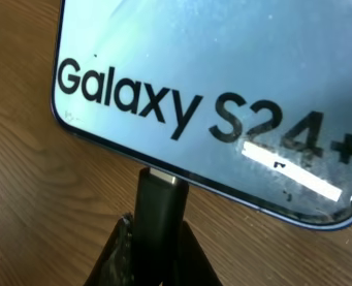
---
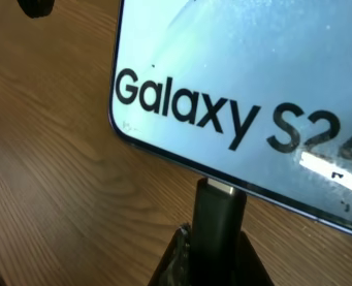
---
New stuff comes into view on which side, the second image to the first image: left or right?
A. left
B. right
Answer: B
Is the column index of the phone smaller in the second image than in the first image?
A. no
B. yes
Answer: A
